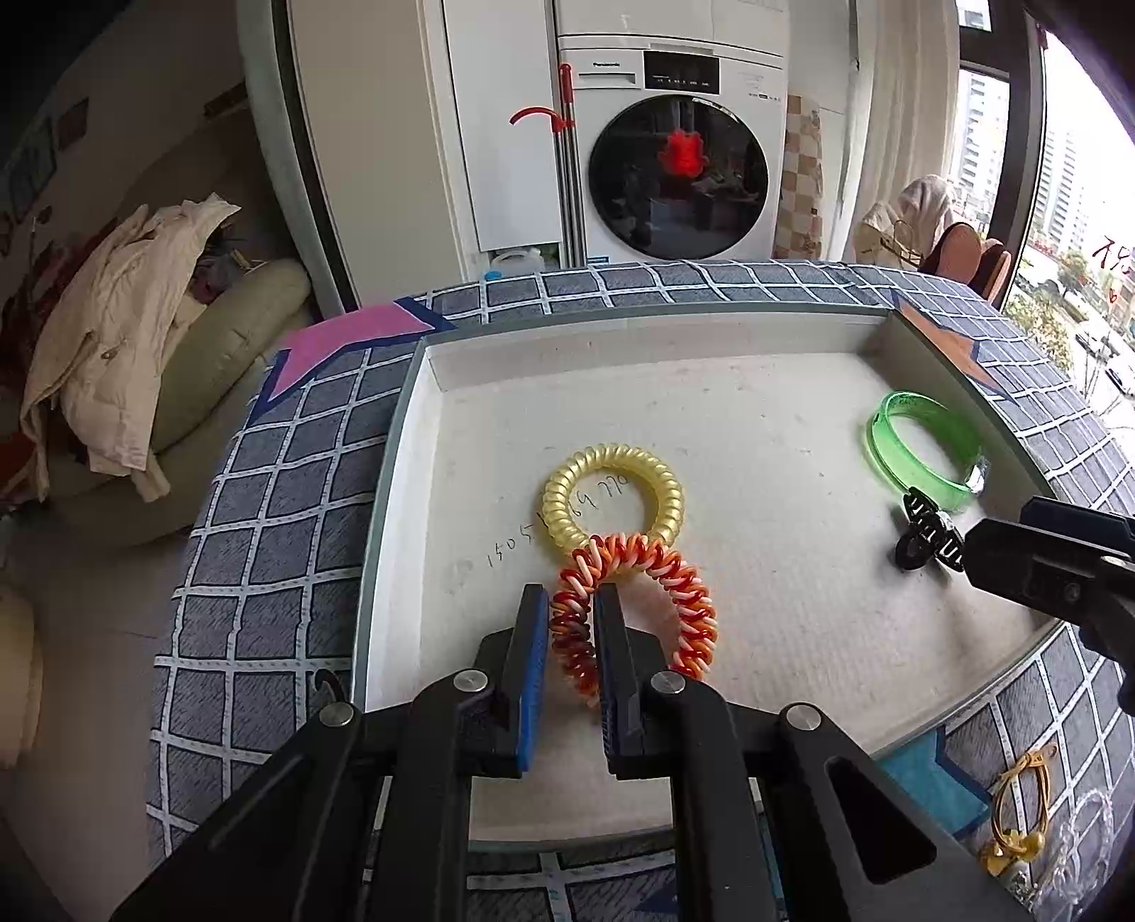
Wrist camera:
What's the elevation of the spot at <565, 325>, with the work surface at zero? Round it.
Its height is 3 cm.
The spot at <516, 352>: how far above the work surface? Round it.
Its height is 2 cm.
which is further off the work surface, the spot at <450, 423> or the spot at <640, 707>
It's the spot at <640, 707>.
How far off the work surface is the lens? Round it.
The camera is at 14 cm.
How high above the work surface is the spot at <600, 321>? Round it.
Its height is 3 cm.
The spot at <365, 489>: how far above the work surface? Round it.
Its height is 0 cm.
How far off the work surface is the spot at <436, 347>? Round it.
Its height is 3 cm.
